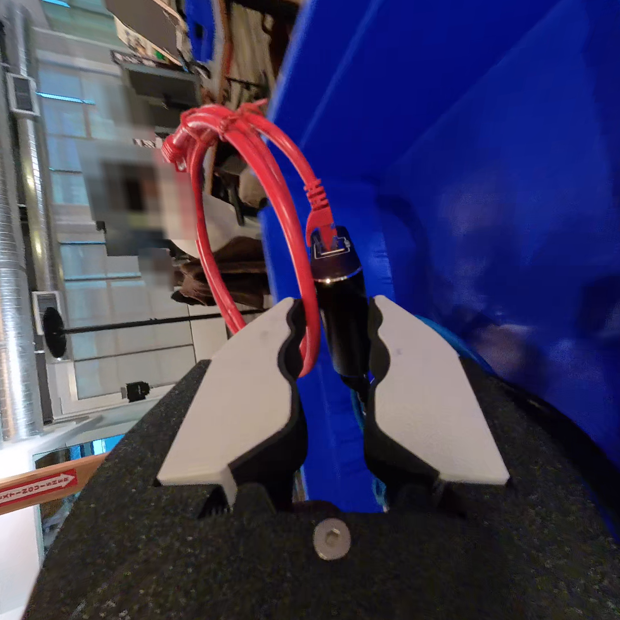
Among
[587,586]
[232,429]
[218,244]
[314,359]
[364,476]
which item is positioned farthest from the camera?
[218,244]

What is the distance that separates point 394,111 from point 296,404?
195mm

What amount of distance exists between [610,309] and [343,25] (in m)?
0.172

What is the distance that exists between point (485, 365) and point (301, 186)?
17.9cm

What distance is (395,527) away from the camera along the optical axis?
0.158ft

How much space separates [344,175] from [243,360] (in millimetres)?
210

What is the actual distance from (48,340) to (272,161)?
3078 mm

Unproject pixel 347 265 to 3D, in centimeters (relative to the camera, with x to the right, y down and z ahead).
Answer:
(1.6, -1.7, 12.7)

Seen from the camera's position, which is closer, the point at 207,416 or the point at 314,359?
the point at 207,416

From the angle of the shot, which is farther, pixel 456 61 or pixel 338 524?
pixel 456 61

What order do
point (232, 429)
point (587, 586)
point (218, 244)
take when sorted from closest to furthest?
point (587, 586) < point (232, 429) < point (218, 244)

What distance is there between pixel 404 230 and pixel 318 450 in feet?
0.591

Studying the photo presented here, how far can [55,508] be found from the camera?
152.37 inches

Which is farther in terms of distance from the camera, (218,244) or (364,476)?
(218,244)

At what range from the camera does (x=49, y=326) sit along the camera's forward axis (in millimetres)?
2537

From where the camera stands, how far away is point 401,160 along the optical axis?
0.788ft

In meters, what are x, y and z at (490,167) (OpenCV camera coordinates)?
(0.103, -0.080, 0.173)

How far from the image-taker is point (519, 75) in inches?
6.08

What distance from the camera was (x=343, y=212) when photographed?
0.854ft

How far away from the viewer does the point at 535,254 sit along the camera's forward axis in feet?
0.504

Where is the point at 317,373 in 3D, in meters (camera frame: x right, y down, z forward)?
(0.007, 0.047, 0.230)

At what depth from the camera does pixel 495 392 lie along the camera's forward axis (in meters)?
0.077

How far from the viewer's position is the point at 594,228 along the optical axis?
0.129 metres
